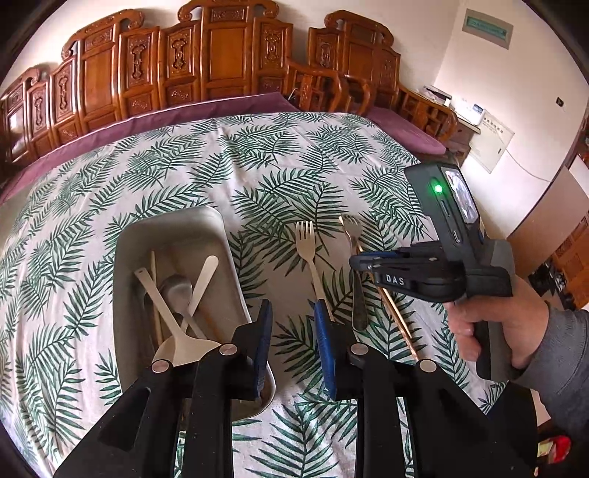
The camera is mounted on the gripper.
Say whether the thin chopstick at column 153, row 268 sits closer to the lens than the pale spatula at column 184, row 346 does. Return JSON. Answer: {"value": false}
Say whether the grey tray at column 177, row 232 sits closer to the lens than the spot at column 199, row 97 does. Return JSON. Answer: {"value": true}
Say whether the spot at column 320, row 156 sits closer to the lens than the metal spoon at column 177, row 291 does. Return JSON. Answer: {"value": false}
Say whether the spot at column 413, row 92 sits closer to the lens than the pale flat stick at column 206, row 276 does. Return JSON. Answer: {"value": false}
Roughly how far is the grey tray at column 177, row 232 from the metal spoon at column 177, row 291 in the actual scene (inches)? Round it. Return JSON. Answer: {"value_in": 3}
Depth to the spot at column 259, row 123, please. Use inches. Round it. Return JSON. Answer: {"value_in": 20}
